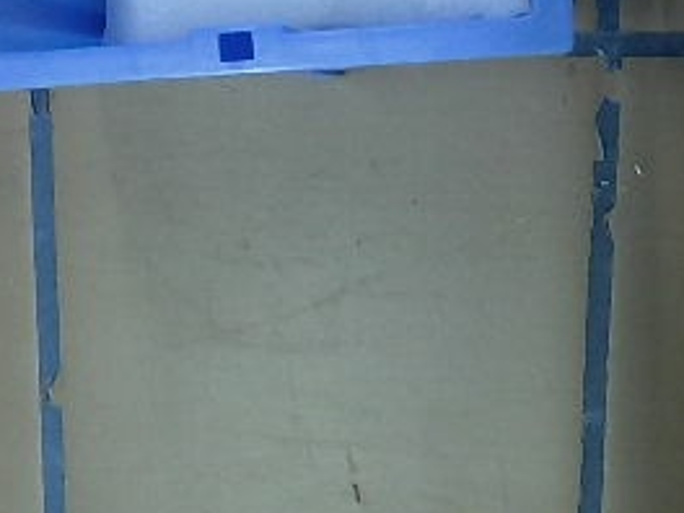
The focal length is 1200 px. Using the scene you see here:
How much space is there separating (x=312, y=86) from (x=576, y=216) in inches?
4.81

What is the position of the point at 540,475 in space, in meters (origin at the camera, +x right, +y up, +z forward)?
(0.085, -0.095, 0.509)

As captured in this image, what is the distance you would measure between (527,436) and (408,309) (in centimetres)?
7.5

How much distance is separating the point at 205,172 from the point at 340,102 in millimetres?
65

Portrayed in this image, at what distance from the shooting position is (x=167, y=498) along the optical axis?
53.9 cm

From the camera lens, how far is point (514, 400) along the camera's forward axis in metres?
0.508

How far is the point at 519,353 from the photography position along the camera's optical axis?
0.505 meters

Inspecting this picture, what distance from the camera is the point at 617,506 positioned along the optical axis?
0.505 m

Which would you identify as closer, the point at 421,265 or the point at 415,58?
the point at 415,58

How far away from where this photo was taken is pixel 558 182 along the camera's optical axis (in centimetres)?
49.4

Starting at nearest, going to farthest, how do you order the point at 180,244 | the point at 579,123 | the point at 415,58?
the point at 415,58
the point at 579,123
the point at 180,244

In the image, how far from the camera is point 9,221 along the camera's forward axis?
1.759ft

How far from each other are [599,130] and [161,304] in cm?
20.1

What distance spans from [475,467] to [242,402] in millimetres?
106

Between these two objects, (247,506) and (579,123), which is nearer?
(579,123)

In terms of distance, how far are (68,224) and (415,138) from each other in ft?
0.509

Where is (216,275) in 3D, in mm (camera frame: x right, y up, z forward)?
(-54, -9, 524)

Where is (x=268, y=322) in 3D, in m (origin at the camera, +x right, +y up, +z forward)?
(-0.032, -0.029, 0.522)

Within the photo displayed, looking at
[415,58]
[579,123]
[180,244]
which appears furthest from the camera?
[180,244]

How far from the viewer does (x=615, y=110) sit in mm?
487

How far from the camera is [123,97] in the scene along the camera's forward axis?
0.521 metres

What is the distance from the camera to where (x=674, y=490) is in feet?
1.642
